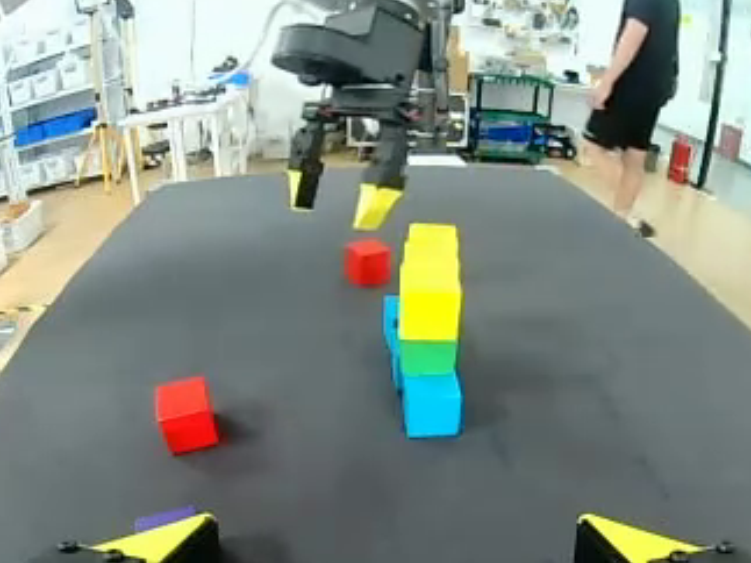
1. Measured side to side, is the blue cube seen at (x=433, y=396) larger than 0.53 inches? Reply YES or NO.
YES
